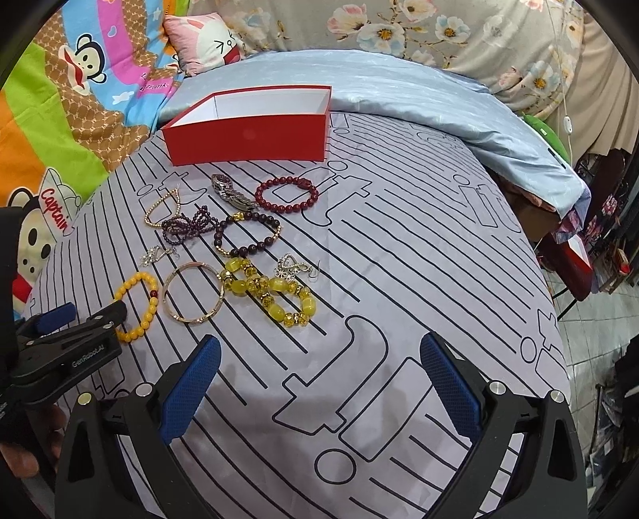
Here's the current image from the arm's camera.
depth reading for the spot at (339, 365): 6.2 in
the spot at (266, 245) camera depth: 8.5 in
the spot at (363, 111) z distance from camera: 16.3 in
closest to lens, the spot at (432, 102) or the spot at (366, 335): the spot at (366, 335)
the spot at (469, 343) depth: 6.4 in
